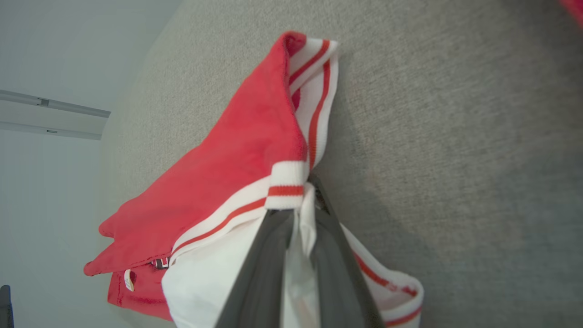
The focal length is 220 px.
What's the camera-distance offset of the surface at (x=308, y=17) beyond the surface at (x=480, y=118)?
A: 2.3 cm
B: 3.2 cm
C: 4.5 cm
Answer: C
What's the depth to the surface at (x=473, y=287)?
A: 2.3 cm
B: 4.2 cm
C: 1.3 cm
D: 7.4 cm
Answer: D
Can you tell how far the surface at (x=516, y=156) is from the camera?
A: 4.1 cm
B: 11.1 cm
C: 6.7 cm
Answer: C
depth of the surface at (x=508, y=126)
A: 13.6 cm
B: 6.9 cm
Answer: B
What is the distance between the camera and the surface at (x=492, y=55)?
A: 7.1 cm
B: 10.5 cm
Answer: A
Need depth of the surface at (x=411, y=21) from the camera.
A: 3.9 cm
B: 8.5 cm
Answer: B
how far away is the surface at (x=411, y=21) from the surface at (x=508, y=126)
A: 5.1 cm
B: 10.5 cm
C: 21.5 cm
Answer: A
